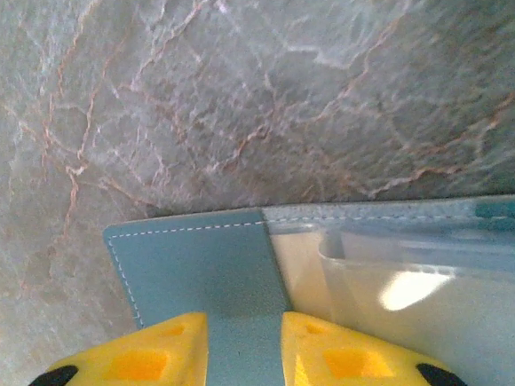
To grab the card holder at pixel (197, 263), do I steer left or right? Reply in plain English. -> With respect to the fingers, the card holder at pixel (197, 263) is located on the left.
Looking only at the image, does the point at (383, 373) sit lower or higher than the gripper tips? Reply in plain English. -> In the image, the point at (383, 373) appears lower than the gripper tips.
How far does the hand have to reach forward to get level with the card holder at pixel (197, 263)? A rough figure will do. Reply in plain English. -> For the fingertips to be even with the card holder at pixel (197, 263), the arm must advance 1 centimeter.
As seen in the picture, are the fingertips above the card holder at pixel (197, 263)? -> No.
